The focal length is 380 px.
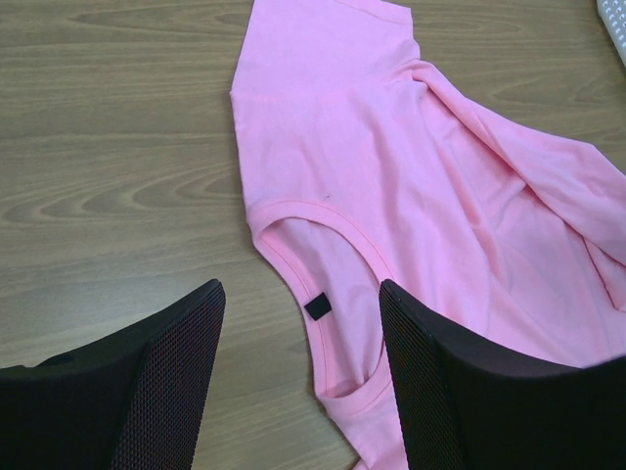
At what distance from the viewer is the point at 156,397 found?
0.088 meters

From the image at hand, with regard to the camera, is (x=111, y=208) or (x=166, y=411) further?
(x=111, y=208)

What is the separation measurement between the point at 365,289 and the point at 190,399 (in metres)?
0.238

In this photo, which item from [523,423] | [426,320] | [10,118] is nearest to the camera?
[523,423]

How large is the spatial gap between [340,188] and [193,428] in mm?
266

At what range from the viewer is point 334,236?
338 mm

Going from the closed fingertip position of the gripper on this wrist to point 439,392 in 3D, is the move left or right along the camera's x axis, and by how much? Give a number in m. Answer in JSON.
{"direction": "right", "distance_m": 0.032}

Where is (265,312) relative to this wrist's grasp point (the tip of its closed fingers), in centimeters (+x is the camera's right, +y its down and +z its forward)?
(-3.5, 4.3, 16.2)

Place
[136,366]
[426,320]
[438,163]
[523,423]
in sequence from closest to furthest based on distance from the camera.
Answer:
1. [523,423]
2. [136,366]
3. [426,320]
4. [438,163]

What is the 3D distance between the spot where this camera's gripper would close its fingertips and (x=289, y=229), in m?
0.177

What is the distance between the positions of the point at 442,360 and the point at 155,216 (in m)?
0.277

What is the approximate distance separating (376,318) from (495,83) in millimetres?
330

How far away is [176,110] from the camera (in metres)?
0.330

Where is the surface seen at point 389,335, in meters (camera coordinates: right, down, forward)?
(0.026, 0.033, 0.132)

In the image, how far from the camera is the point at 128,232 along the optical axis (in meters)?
0.295

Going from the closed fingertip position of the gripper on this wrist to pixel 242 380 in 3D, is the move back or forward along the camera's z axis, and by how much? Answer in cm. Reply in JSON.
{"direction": "forward", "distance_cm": 14.4}

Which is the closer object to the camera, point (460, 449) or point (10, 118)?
point (460, 449)

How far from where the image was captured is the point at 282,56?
374 millimetres

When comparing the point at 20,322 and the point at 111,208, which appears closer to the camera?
the point at 20,322

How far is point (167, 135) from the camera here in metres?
0.322

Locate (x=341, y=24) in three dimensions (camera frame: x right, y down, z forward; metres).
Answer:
(0.028, -0.230, 0.406)

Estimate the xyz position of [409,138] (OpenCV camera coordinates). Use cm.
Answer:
(9.4, -10.3, 38.5)

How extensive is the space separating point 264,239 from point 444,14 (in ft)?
1.200

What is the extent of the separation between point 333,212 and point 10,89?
0.273 metres

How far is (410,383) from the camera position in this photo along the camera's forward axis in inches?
4.09

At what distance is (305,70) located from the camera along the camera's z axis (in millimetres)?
377

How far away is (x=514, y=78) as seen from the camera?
470mm
